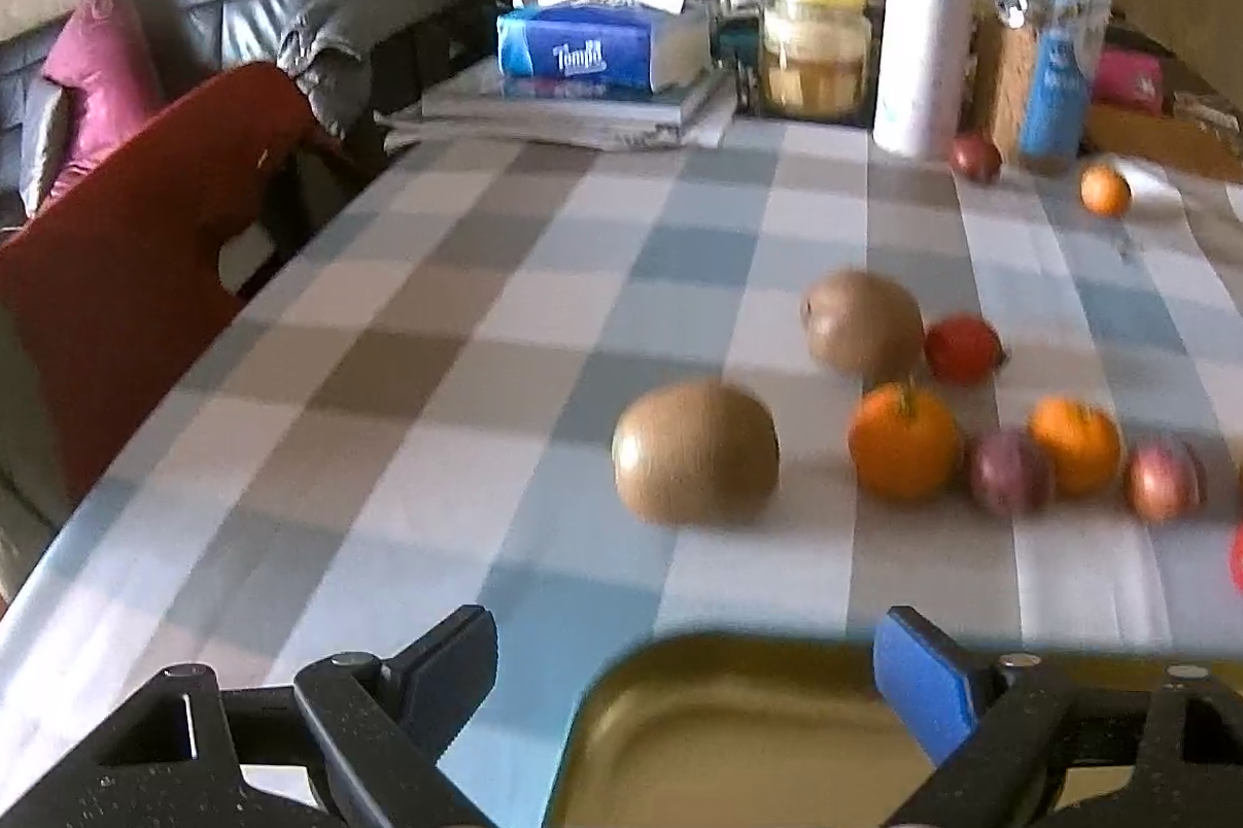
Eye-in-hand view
<question>In the real world, how wide is the small orange at x=904, y=440? Use cm. A rough figure will do. Write numbers in words.</question>
<answer>four centimetres</answer>
<question>In the real world, how wide is the kiwi at x=693, y=449? Use cm. A rough figure will do. Write numbers in words.</question>
<answer>six centimetres</answer>
<question>How far is the yellow-lidded jar from me, looking through this camera? Use cm. A rough figure will do. Write numbers in words.</question>
<answer>fifty-three centimetres</answer>
<question>How far does the small orange at x=904, y=440 lie from the point of view of this shot? Use cm. A rough figure will do. Write numbers in words.</question>
<answer>twenty-eight centimetres</answer>
<question>Distance of the kiwi at x=693, y=449 from the lens? Use cm. A rough figure will do. Write numbers in words.</question>
<answer>twenty-six centimetres</answer>
